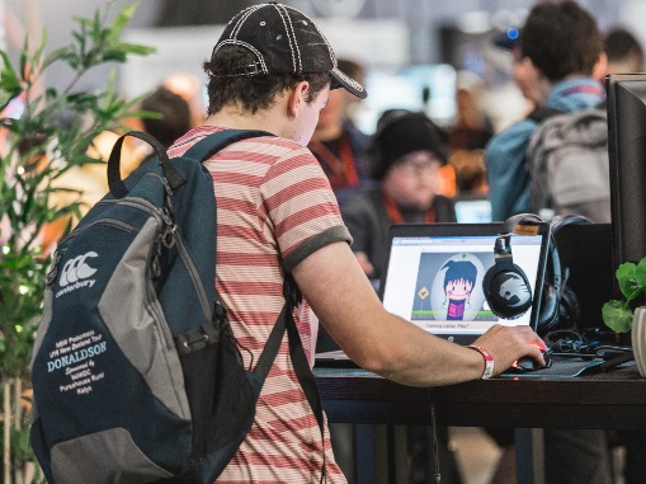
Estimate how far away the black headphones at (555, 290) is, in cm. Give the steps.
Edges: (534, 214), (534, 329)
Actual size ≈ 21.3 cm
Size in pixels = 329 - 214 = 115 px
Focal length ≈ 2440 px
Depth = focal length * actual size / size in pixels = 2440 * 21.3 / 115 = 451.9 cm
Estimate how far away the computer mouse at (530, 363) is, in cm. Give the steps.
Edges: (510, 368), (552, 360)
Actual size ≈ 7.2 cm
Size in pixels = sqrt((552 - 510)^2 + (368 - 360)^2) = 43 px
Depth = focal length * actual size / size in pixels = 2440 * 7.2 / 43 = 408.6 cm
